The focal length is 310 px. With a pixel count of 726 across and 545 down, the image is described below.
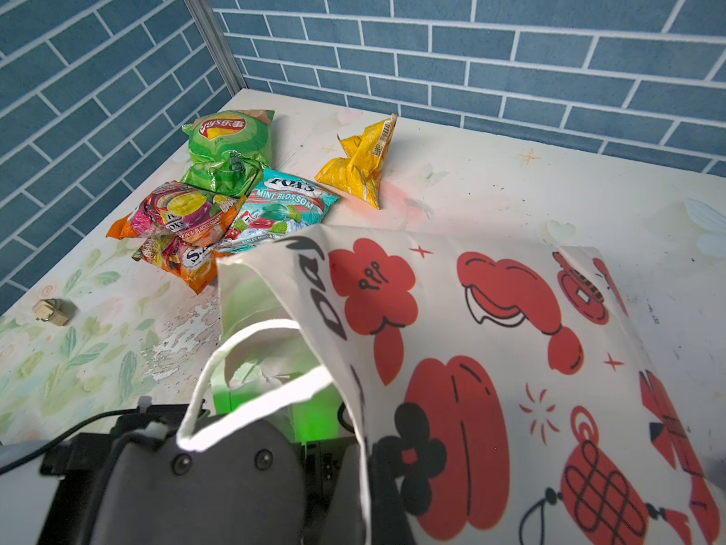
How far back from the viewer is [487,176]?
464 millimetres

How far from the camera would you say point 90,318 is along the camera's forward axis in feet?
1.49

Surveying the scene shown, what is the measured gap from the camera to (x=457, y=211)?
439 mm

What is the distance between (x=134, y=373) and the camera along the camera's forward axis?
393mm

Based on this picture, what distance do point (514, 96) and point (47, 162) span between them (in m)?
0.77

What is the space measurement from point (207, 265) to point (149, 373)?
0.483 feet

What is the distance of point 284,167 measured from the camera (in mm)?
553

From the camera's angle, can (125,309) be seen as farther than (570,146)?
No

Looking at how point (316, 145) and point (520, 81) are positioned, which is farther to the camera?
point (316, 145)

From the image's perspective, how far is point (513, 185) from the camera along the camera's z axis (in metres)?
0.45

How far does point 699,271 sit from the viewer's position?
340 millimetres

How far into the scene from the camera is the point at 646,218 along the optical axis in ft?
1.26

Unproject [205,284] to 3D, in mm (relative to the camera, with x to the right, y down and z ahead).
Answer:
(-219, 18, 426)

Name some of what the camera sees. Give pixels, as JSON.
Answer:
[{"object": "white cord handle", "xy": [239, 339]}, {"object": "paper bag", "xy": [508, 330]}]

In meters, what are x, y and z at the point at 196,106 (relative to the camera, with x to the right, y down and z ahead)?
(-0.379, -0.350, 0.711)

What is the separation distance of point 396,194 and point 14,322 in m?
0.63

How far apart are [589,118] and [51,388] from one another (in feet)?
2.68

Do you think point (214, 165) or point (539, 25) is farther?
point (214, 165)
